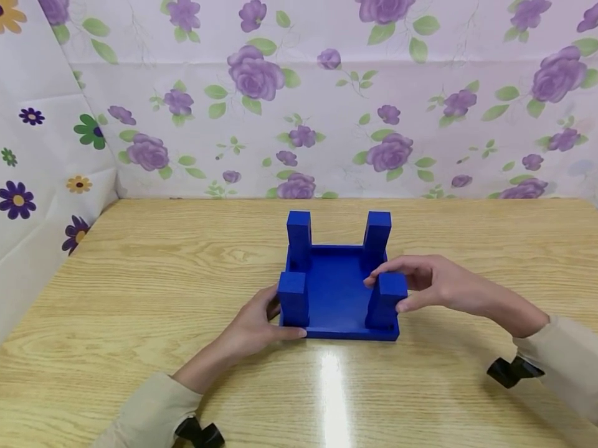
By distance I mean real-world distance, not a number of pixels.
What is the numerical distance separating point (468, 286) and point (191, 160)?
516 millimetres

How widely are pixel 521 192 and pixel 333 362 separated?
539mm

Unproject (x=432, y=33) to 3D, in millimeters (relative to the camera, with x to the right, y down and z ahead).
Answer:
(188, -297, 428)

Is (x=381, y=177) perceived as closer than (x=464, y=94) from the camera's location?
No

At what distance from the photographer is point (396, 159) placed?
23.12 inches

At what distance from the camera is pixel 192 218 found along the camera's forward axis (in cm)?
62.9

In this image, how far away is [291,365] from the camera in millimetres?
412

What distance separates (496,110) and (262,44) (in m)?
0.387

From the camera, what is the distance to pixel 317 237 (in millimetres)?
549

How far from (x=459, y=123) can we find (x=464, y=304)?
14.10 inches

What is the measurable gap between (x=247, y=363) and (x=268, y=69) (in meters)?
0.477

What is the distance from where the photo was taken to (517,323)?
313mm

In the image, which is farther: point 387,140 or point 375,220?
point 387,140

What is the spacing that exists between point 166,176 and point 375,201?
1.423ft

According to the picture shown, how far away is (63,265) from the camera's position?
54.9 centimetres

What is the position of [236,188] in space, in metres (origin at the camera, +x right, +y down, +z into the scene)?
(-0.131, -0.083, 0.640)

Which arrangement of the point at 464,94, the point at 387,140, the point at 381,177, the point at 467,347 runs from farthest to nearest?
the point at 381,177, the point at 387,140, the point at 464,94, the point at 467,347

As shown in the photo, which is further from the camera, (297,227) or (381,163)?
(381,163)

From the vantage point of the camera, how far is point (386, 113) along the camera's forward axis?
0.516 metres

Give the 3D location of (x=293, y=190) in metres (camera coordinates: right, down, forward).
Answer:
(-0.011, -0.078, 0.644)

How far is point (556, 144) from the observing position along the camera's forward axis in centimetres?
54.6

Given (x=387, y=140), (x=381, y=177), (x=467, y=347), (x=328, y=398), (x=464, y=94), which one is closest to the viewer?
(x=328, y=398)

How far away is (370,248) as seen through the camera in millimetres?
457
